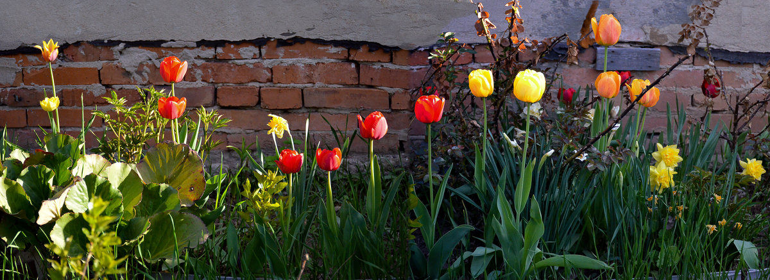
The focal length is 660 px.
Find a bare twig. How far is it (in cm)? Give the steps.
Location: (625, 111)
Edge pixels: (562, 164), (688, 54)
Size in pixels = √((688 - 562)² + (164 - 54)²) = 167 px
Actual size ≈ 36.6 cm
Depth = focal length · actual size / size in pixels = 660 · 36.6 / 167 = 144.6 cm
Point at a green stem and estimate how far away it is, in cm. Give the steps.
Location: (430, 172)
Edge pixels: (428, 123), (432, 214)
Size in pixels = √((432 - 428)² + (214 - 123)²) = 91 px
Actual size ≈ 18.3 cm
Depth = focal length · actual size / size in pixels = 660 · 18.3 / 91 = 132.7 cm
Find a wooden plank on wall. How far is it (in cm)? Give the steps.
Location: (629, 58)
Edge pixels: (596, 58), (659, 59)
Size in pixels = √((659 - 596)² + (59 - 58)²) = 63 px
Actual size ≈ 20.2 cm
Depth = focal length · actual size / size in pixels = 660 · 20.2 / 63 = 211.6 cm
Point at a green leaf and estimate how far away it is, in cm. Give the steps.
Location: (572, 262)
Edge pixels: (535, 263), (611, 268)
Size in pixels = √((611 - 535)² + (268 - 263)²) = 76 px
Actual size ≈ 15.0 cm
Depth = focal length · actual size / size in pixels = 660 · 15.0 / 76 = 130.3 cm
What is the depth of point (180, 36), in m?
2.011
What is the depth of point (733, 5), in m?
2.085
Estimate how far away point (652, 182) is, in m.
1.583
